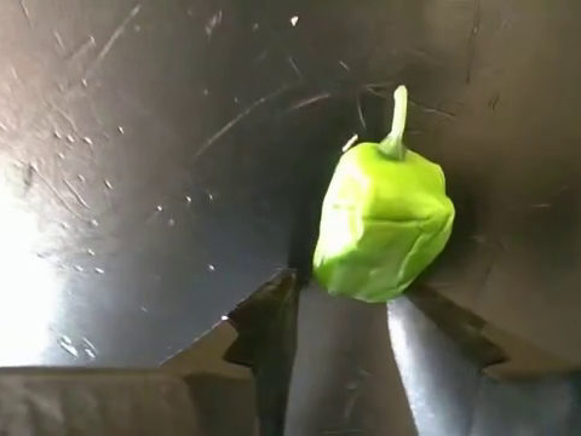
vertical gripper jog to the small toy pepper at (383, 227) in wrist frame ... up by 2.7 centimeters
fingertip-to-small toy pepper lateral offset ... right by 0.4 centimeters
